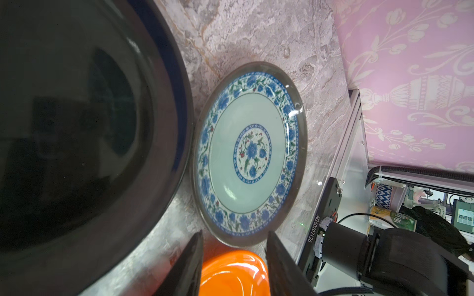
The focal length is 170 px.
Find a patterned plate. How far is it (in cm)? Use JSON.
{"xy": [249, 154], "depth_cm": 15.8}
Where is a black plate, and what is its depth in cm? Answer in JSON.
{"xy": [96, 101], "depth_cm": 8.0}
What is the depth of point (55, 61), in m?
0.07
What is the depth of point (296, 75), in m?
0.21
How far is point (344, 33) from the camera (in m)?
0.32
